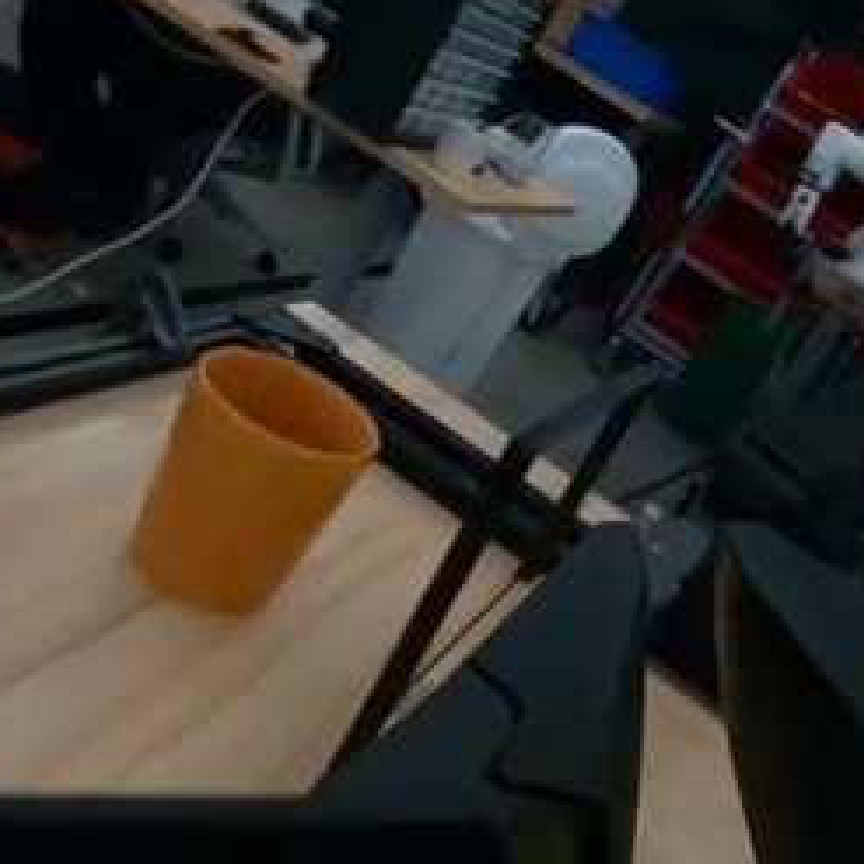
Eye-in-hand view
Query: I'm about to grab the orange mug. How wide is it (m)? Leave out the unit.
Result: 0.076
